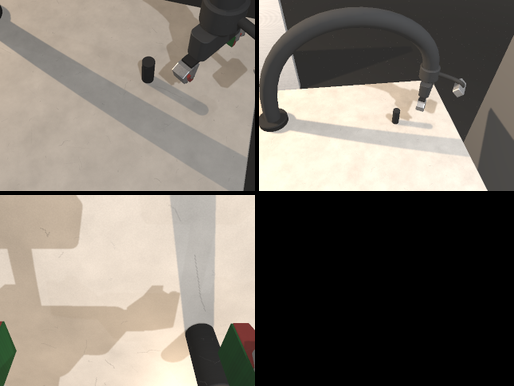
Q1. Can you tell how far the spot at pixel (137, 322) is from the camera? Roughly is fine.
A1. around 21 cm

Q2. Of the spot at pixel (125, 218) and the spot at pixel (212, 343), which is a longer way from the camera?
A2. the spot at pixel (212, 343)

Q3. Would the cylinder located at (207, 363) be more than 8.3 cm from the camera in this shot?
A3. yes

Q4. I want to know how far the spot at pixel (114, 290) is from the camera. Roughly is fine.
A4. around 19 cm

Q5. Judging from the image, how far is the spot at pixel (114, 290) from the cylinder located at (207, 363)? Roughly is fine.
A5. around 8 cm

